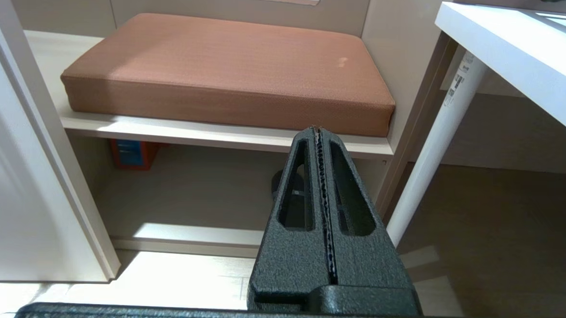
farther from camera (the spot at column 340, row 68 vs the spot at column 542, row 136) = spot at column 542, row 136
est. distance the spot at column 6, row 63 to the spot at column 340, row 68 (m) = 0.609
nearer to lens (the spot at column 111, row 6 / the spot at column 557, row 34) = spot at column 557, row 34
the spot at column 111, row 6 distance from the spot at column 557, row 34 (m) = 1.014
